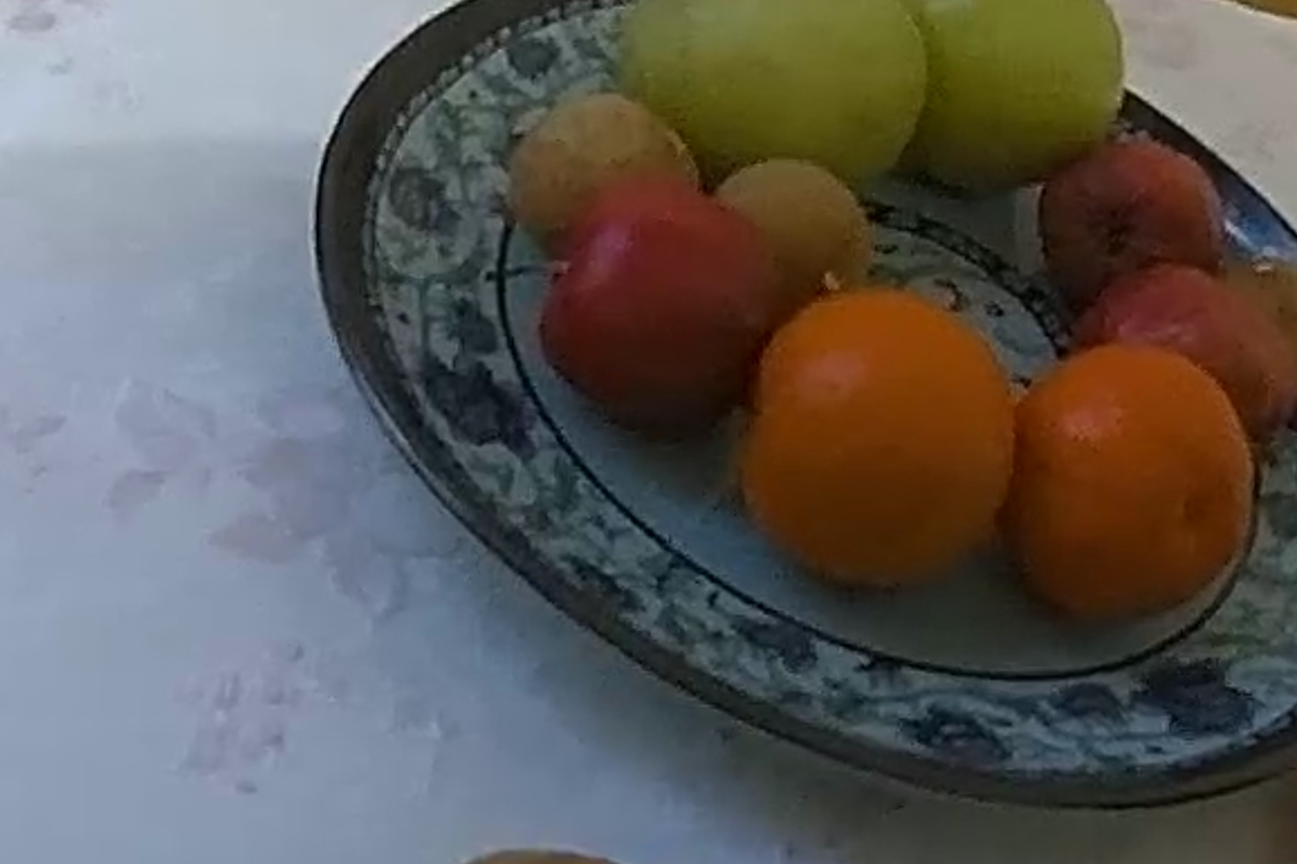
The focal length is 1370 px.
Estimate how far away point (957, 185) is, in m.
0.219
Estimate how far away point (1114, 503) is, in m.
0.152
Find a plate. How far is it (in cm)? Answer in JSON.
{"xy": [968, 690], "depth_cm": 16.3}
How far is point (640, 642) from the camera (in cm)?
14.3
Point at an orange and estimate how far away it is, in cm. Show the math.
Position in the image: (880, 407)
Opposite edges: (856, 585), (903, 292)
Apparent size = sqrt((903 - 856)^2 + (585 - 292)^2) = 297 px
Real size ≈ 3.5 cm
Depth = focal length * real size / apparent size = 1370 * 3.5 / 297 = 16.1 cm
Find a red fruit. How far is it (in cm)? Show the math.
Position in the image: (656, 315)
Opposite edges: (606, 414), (711, 198)
Apparent size = sqrt((711 - 606)^2 + (414 - 198)^2) = 240 px
Real size ≈ 3.0 cm
Depth = focal length * real size / apparent size = 1370 * 3.0 / 240 = 17.1 cm
